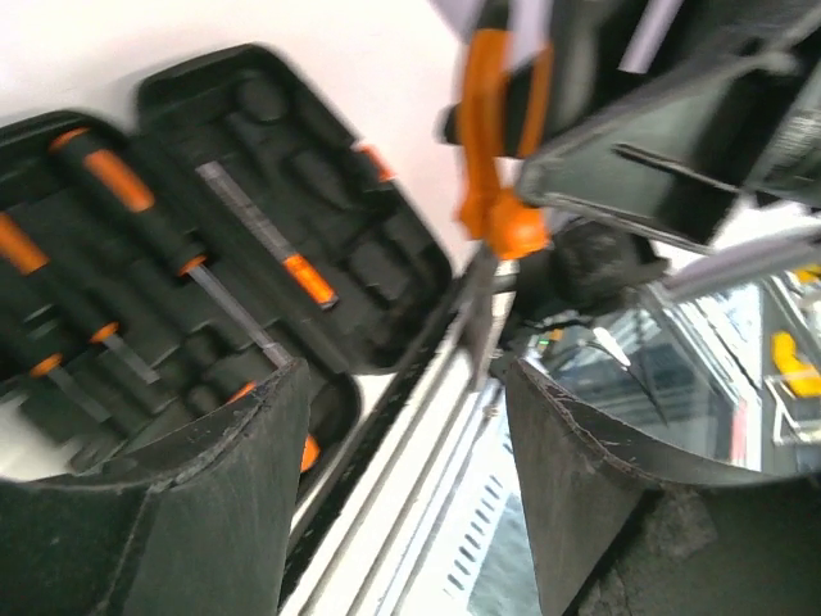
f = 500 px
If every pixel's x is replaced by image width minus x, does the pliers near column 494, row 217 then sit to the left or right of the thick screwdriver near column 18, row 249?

left

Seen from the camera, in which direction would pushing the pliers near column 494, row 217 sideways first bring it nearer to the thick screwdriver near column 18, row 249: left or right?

left

